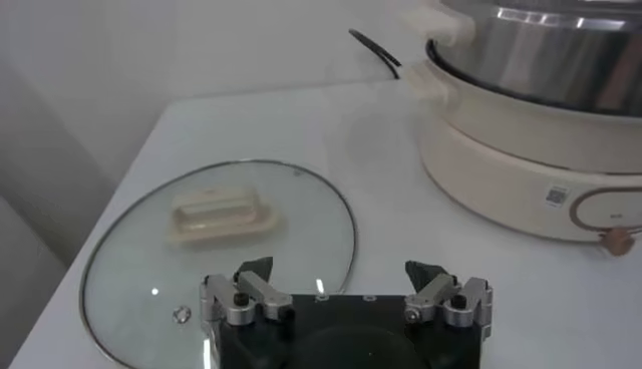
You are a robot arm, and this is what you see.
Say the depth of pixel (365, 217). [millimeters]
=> ~385 millimeters
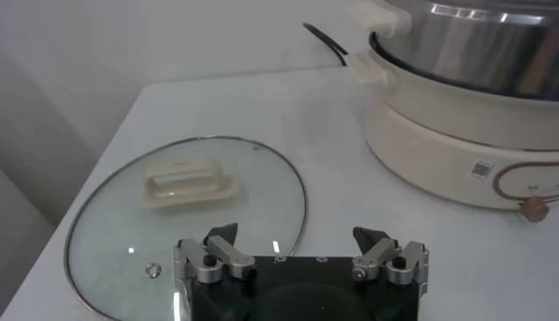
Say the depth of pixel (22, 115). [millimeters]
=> ~645 millimeters
